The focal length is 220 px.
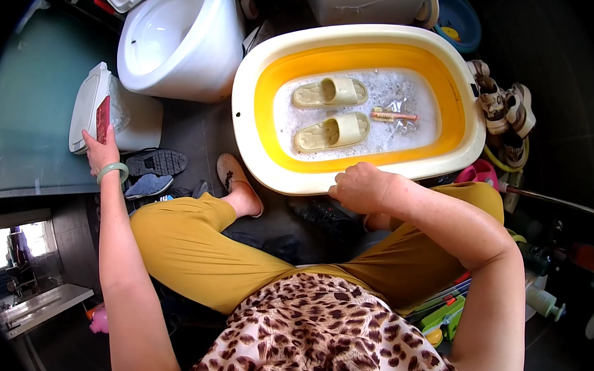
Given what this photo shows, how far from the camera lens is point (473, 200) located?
0.260 m

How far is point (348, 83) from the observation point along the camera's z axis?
0.637m

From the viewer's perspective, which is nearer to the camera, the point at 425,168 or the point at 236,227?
the point at 425,168

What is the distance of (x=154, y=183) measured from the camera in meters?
0.688

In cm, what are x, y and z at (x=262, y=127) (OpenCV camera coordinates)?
(-11.0, -18.8, 67.6)

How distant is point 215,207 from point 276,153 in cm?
28.7

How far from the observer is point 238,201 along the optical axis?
1.955ft

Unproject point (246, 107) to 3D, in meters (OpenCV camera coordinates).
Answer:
(-0.141, -0.217, 0.565)

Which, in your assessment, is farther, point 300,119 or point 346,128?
point 300,119

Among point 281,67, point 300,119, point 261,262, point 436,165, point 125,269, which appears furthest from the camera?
point 300,119

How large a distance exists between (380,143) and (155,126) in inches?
35.28

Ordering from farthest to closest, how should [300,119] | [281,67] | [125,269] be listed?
[300,119], [281,67], [125,269]

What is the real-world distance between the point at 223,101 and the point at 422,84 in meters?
0.764

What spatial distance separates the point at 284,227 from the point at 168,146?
59.1 cm

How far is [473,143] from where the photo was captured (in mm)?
474

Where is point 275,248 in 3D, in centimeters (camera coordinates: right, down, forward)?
(-7.0, 20.2, 66.8)

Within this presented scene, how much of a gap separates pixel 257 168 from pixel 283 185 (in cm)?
8.0

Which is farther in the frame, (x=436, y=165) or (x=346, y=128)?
(x=346, y=128)

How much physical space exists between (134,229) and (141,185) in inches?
20.69

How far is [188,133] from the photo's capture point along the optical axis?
772 mm

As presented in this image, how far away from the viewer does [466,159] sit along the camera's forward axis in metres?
0.479

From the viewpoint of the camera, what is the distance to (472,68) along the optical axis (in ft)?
1.549

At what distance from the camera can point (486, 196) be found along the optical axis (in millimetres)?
253
